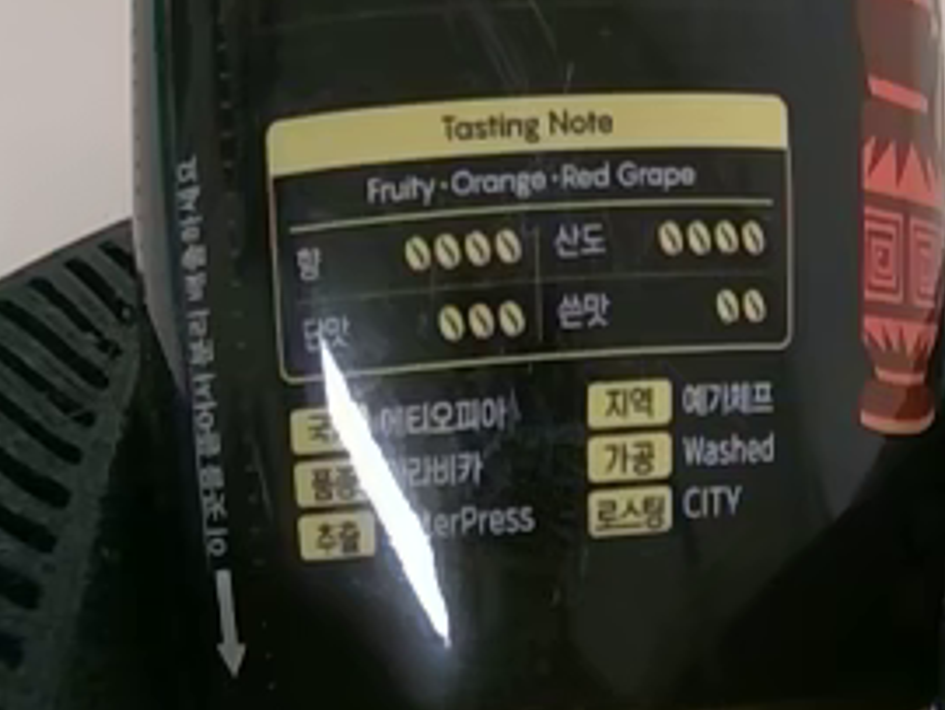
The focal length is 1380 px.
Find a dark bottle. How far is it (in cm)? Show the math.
Pixel: (540, 19)
Endpoints: (137, 98), (938, 90)
Span in the image = √((938 − 137)² + (98 − 90)²) = 801 px
Real span ≈ 5.5 cm
Distance = focal length × real span ÷ span in the image = 1380 × 5.5 ÷ 801 = 9.5 cm
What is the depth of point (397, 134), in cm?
8.6
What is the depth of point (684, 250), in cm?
8.7
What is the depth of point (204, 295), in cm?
8.9
